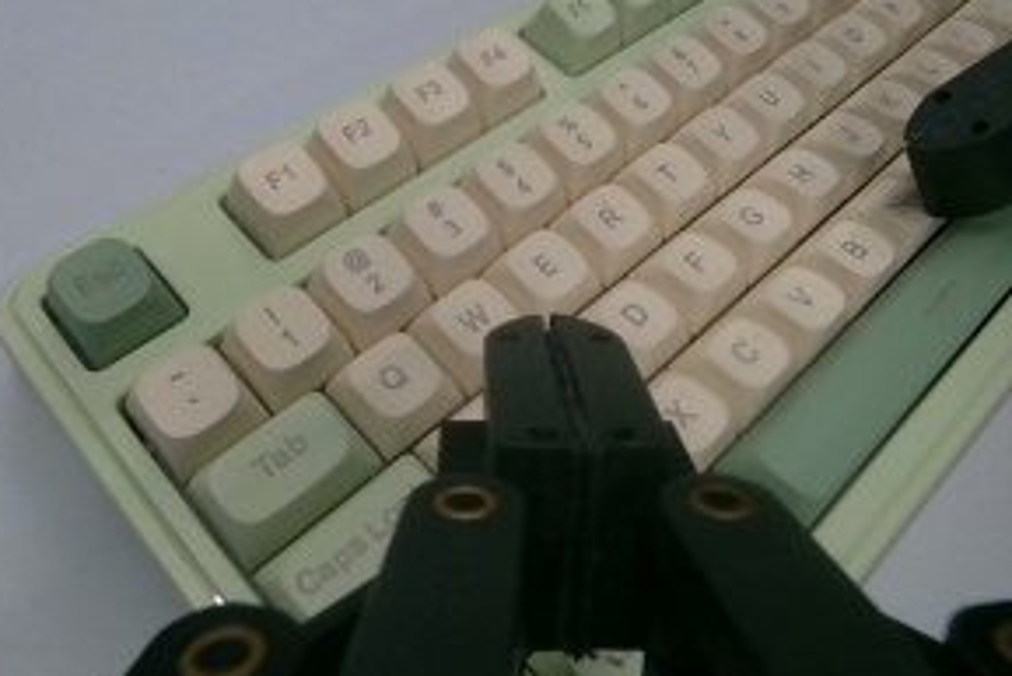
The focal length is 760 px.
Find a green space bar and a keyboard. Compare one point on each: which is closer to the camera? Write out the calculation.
Green space bar: pixel (803, 450), depth ≈ 13.0 cm
Keyboard: pixel (628, 169), depth ≈ 16.1 cm
Depths: 13.0 < 16.1
Closer: green space bar
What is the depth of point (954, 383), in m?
0.14
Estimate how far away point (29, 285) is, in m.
0.14
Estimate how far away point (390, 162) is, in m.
0.15
